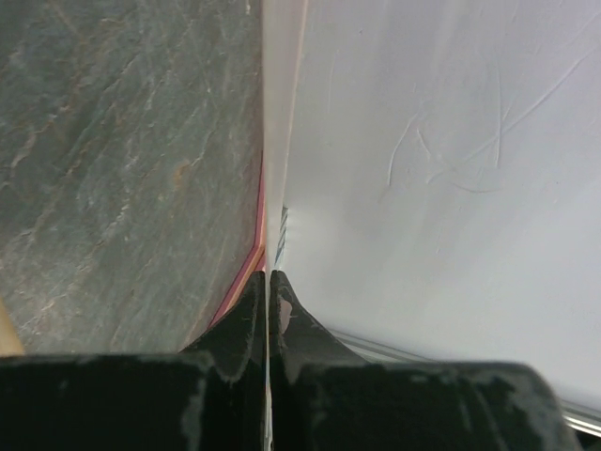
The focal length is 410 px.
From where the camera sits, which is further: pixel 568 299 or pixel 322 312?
pixel 322 312

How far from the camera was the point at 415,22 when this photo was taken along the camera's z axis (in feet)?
1.38

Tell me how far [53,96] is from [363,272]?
59.8cm

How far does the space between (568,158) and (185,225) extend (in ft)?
1.45

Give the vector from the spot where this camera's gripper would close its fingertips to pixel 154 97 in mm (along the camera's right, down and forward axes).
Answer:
(-55, -78, 32)

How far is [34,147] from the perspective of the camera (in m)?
0.12

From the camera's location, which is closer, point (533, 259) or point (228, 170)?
point (228, 170)

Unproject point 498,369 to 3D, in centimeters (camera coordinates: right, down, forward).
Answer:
(1.6, 1.2, 3.4)

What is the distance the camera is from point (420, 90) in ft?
1.52

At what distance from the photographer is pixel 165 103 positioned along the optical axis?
19.2 cm

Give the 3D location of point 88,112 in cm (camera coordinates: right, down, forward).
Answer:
(-7.6, -4.1, 14.1)

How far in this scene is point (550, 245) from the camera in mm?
554

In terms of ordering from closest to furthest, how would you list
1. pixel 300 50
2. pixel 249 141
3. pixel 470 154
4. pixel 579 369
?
pixel 249 141
pixel 300 50
pixel 470 154
pixel 579 369

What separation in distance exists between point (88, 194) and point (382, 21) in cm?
37.8

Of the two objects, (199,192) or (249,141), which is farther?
(249,141)

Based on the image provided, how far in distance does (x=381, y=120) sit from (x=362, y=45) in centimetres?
9.2

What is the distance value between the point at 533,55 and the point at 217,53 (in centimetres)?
33.9

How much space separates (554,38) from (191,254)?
0.40m

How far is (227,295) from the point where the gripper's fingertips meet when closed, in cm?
26.4

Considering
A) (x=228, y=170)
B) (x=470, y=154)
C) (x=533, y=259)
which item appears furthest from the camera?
(x=533, y=259)

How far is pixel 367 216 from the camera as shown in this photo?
1.970 feet

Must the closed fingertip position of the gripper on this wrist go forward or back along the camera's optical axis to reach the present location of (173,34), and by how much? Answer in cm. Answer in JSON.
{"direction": "forward", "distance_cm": 3.4}

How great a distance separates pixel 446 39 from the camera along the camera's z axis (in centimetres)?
42.4

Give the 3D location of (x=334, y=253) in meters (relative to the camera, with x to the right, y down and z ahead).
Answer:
(0.054, 0.045, 0.669)

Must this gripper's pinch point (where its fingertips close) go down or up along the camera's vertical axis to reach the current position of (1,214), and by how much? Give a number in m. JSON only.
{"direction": "up", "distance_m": 0.022}

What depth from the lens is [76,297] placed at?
0.16m

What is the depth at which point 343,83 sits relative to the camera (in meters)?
0.48
